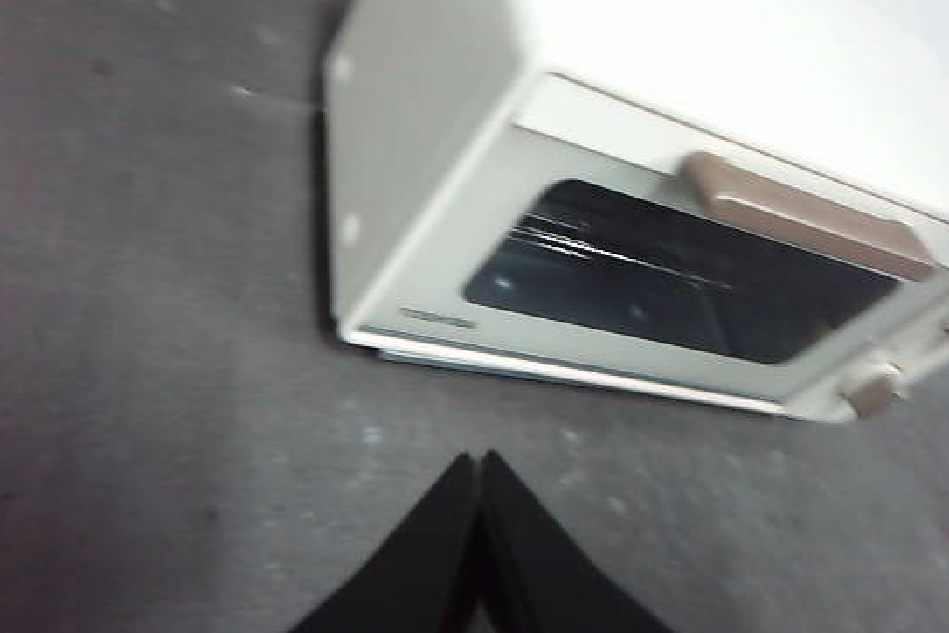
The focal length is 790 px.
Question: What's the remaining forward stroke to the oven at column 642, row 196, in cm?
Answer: Around 21.1 centimeters forward.

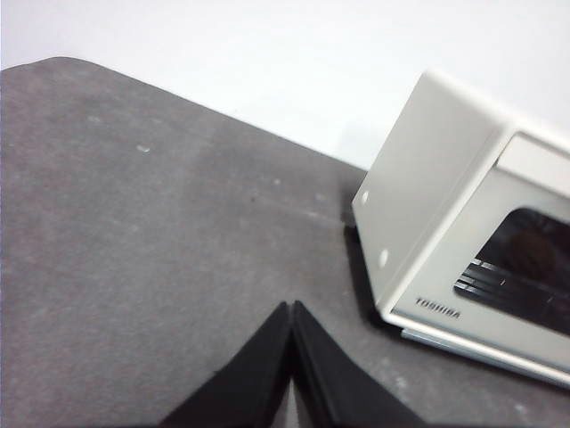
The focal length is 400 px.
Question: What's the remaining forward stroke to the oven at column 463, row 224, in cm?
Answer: Around 17.0 centimeters forward.

